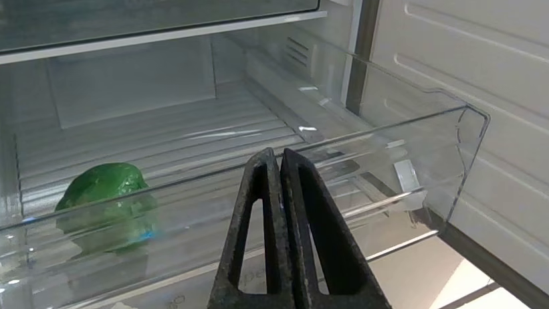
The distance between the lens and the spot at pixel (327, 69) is 52 centimetres.
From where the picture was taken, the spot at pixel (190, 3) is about 44 centimetres away.
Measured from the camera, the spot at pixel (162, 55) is 57 centimetres away.
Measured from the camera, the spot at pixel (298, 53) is 56 centimetres away.
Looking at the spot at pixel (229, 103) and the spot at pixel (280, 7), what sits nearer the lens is the spot at pixel (280, 7).
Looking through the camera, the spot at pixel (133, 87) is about 56 centimetres away.
